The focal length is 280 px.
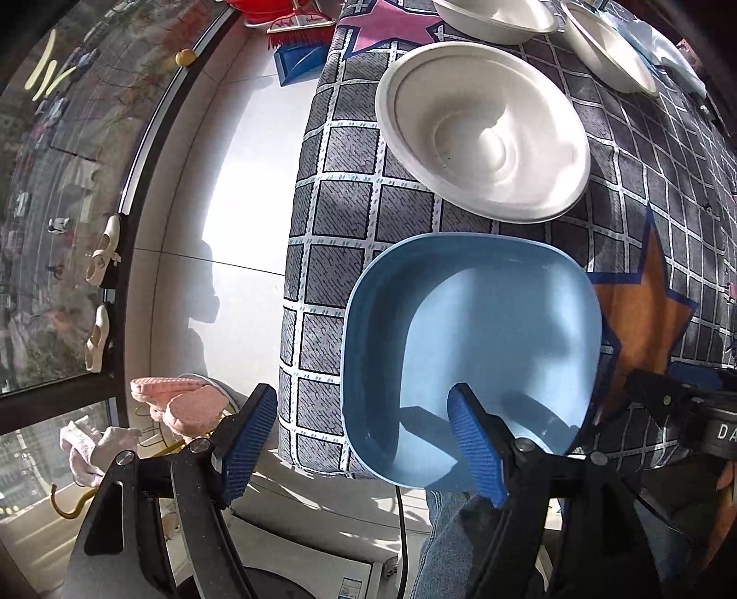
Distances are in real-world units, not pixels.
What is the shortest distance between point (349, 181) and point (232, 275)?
0.732 m

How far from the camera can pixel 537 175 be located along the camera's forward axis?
0.139 metres

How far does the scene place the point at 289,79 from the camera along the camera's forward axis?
726 mm

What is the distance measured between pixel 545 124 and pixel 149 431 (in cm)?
127.1

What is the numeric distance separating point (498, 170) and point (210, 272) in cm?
86.0

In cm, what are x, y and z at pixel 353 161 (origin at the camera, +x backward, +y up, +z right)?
(-15.8, 9.5, -0.5)

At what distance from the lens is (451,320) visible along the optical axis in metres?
0.143

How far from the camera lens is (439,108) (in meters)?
0.147

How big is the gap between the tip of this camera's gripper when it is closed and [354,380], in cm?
2.0

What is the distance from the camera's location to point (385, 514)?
0.741 meters

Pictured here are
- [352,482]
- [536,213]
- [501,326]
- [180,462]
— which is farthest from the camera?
[352,482]

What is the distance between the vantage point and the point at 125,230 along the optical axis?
645 mm

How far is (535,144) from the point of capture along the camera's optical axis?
14.0cm

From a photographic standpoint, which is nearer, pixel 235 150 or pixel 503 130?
pixel 503 130

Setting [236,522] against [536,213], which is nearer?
[536,213]

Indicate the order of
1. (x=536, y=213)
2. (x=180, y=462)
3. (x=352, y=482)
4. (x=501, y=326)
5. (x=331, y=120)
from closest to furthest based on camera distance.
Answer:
(x=180, y=462), (x=536, y=213), (x=501, y=326), (x=331, y=120), (x=352, y=482)

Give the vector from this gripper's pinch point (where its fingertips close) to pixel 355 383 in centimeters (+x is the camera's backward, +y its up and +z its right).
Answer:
(-2.0, -0.3, -0.3)

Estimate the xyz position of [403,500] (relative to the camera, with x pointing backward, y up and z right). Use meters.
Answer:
(-0.729, -0.573, 0.130)

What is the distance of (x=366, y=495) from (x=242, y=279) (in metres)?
0.755

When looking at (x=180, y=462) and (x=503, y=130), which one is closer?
(x=180, y=462)

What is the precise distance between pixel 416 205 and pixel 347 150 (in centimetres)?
5.7

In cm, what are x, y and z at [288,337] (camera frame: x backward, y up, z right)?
(-18.0, -1.5, -4.8)

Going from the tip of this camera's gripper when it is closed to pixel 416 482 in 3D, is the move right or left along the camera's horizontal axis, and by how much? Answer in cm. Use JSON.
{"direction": "right", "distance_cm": 3.3}

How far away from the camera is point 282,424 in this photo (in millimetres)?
189

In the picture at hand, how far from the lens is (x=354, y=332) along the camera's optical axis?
0.144 meters

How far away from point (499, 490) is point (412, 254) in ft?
0.347

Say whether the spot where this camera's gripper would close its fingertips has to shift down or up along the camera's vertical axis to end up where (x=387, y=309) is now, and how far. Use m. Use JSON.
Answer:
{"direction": "up", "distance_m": 0.037}
